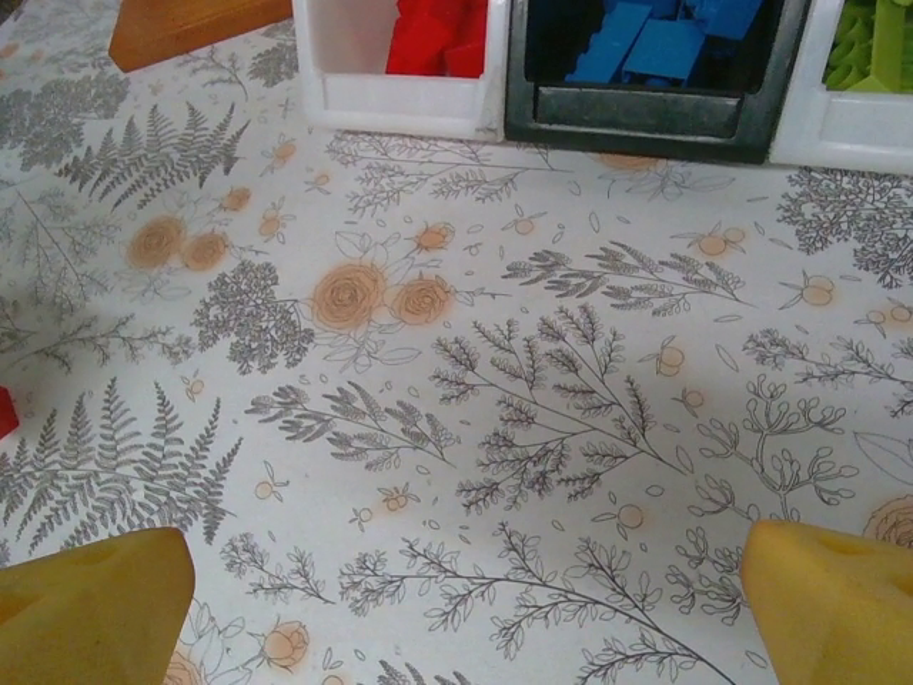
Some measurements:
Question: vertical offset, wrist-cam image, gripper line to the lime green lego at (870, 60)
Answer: 81 millimetres up

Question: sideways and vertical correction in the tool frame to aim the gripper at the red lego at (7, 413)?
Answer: 250 millimetres left / 92 millimetres down

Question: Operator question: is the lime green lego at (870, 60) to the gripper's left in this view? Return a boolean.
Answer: False

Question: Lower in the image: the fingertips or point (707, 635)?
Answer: Point (707, 635)

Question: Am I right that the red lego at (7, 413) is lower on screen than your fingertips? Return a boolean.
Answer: False

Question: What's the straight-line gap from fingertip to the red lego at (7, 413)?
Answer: Approximately 328 millimetres

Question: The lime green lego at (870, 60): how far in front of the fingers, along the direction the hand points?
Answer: Approximately 204 millimetres

